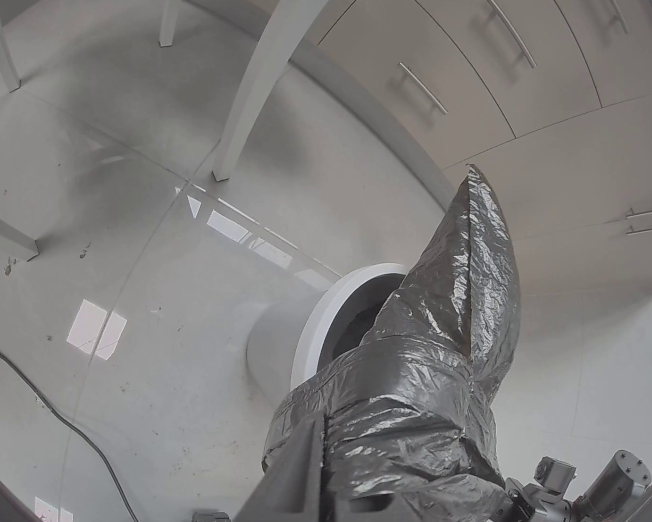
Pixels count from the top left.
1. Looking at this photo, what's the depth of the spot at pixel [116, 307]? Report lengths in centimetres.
27.9 cm.
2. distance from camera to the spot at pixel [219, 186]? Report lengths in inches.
15.9 in.
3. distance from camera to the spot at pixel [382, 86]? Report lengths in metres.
0.506 m.
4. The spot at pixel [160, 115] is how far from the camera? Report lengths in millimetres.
363 mm.
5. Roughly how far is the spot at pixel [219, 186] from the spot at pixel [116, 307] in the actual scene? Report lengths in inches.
10.2 in.
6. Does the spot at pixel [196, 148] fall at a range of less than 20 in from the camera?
Yes.
